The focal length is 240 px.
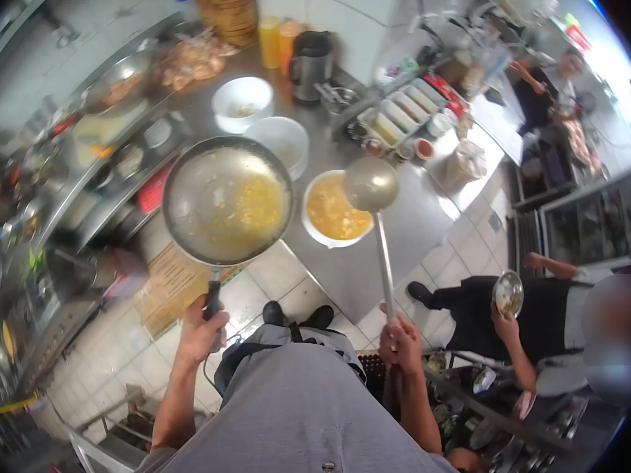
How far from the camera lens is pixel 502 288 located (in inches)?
25.07

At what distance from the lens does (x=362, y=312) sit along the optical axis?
2.060 feet

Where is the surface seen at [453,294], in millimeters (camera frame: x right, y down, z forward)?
(852, 355, 1287)

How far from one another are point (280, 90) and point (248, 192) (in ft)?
1.826

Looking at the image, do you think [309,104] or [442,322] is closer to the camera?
[309,104]

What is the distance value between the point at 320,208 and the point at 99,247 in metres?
1.456

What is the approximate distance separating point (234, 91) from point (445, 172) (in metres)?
0.762

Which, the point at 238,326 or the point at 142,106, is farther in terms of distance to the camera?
the point at 238,326

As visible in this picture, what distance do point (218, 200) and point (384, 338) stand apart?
0.476 m

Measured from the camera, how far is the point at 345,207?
603 mm

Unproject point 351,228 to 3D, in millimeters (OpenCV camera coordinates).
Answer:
(90, -20, 601)

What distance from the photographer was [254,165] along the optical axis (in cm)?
55.1

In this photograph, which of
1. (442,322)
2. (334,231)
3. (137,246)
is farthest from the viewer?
(442,322)

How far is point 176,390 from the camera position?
312mm

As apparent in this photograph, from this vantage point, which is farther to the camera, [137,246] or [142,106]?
[137,246]

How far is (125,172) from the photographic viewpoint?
96.7cm

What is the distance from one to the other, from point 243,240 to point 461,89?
3.380 feet

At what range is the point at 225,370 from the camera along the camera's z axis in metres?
0.501

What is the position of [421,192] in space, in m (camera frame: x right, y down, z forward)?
(0.337, -0.136, 0.707)

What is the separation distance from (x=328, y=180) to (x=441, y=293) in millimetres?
1158

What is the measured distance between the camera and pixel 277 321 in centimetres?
142.2

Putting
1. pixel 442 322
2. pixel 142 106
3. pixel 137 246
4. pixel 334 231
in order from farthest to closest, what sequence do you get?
pixel 442 322 → pixel 137 246 → pixel 142 106 → pixel 334 231

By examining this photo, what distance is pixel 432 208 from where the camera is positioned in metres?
0.707
